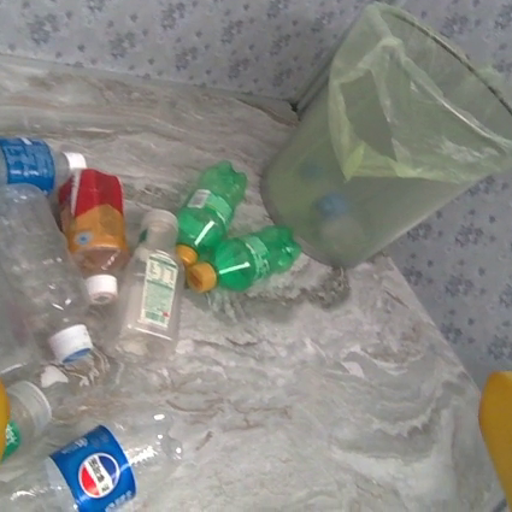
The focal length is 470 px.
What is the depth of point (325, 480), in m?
0.472
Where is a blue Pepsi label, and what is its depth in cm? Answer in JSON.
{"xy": [93, 464], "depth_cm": 31.8}
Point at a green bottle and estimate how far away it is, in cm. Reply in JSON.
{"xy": [241, 262], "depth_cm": 52.0}
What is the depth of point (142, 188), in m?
0.588
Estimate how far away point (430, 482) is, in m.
0.540
